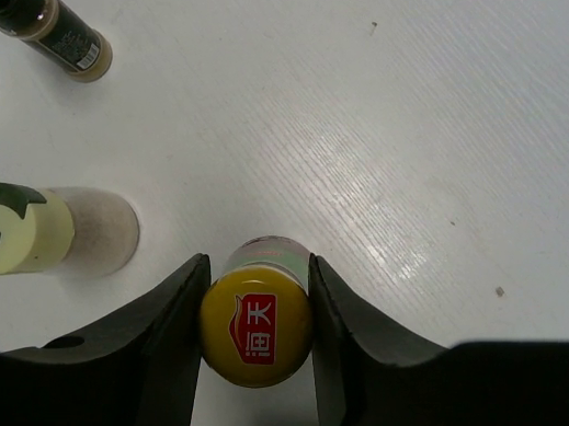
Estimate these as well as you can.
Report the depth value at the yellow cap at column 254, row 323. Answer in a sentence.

The estimated depth of the yellow cap at column 254, row 323 from the camera is 0.114 m.

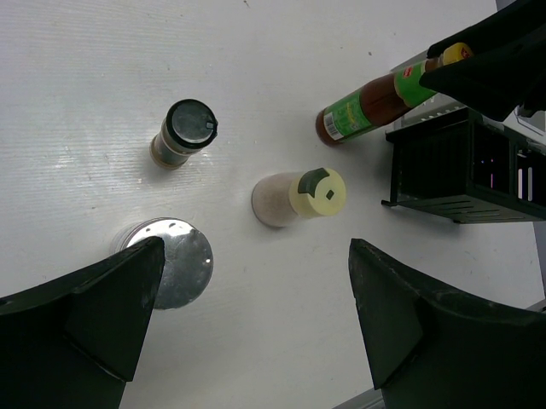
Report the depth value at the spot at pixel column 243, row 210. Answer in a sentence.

The estimated depth of the spot at pixel column 243, row 210 from the camera is 0.395 m.

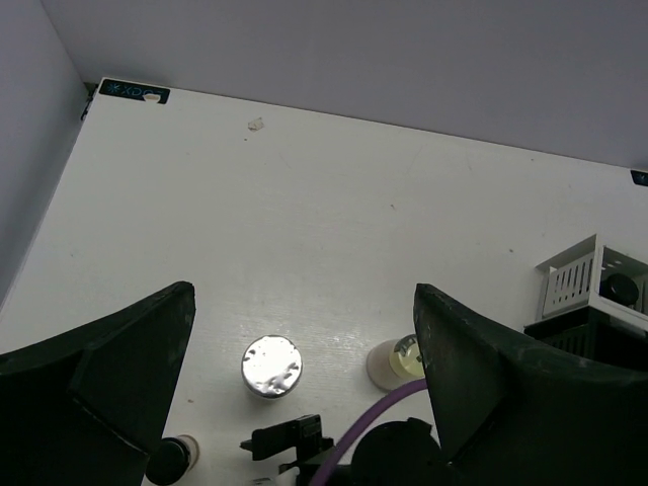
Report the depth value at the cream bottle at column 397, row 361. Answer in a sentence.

The estimated depth of the cream bottle at column 397, row 361 from the camera is 0.448 m.

